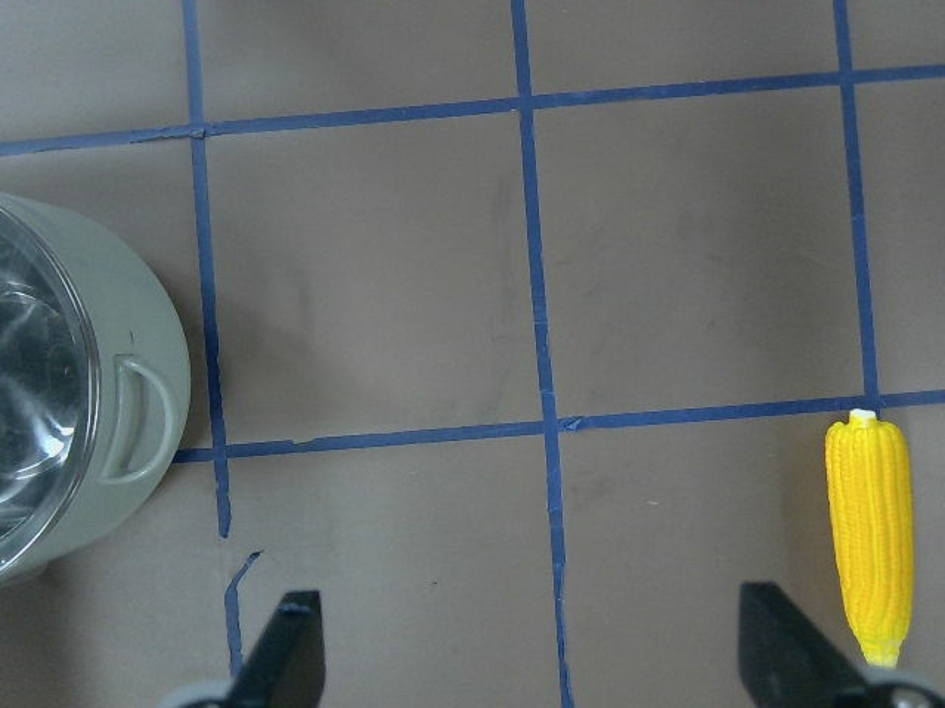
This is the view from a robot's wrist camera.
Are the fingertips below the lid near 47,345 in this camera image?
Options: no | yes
yes
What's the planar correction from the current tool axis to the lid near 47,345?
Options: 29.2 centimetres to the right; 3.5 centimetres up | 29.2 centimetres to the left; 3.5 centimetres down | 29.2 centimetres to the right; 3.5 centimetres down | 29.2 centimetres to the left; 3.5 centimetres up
29.2 centimetres to the left; 3.5 centimetres up
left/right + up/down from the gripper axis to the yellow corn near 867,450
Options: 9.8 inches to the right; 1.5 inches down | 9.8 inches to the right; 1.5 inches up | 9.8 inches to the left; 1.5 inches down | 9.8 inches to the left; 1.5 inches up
9.8 inches to the right; 1.5 inches down
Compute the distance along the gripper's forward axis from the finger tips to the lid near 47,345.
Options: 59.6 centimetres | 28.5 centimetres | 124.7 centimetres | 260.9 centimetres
28.5 centimetres
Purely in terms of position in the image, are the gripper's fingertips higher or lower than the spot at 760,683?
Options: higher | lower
higher
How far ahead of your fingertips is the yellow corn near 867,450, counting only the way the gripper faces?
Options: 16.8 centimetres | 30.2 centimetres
30.2 centimetres
